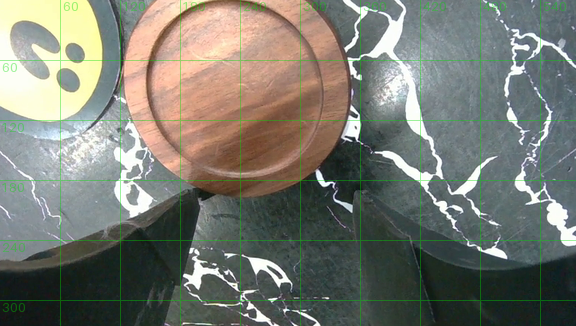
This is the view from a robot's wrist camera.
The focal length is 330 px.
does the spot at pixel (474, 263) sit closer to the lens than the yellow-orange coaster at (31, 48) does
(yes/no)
Yes.

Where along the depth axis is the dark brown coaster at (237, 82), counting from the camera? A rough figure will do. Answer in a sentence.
The camera is 0.13 m from the dark brown coaster at (237, 82).

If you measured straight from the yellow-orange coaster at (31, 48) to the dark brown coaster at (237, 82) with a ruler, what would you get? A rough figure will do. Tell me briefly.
Estimated: 0.08 m.

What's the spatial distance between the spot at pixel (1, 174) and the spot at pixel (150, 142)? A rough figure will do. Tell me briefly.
Around 0.08 m, point to point.

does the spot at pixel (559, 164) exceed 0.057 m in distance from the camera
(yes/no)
Yes.

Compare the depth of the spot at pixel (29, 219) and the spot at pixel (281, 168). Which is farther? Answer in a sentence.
It's the spot at pixel (29, 219).

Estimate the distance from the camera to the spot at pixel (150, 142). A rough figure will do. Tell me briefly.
0.14 m.

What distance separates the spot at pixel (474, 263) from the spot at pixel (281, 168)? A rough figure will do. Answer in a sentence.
I get 0.09 m.

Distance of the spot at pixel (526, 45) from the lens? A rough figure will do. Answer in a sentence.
I'd estimate 0.12 m.

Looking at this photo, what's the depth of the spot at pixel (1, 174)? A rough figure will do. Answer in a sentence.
I'd say 0.16 m.

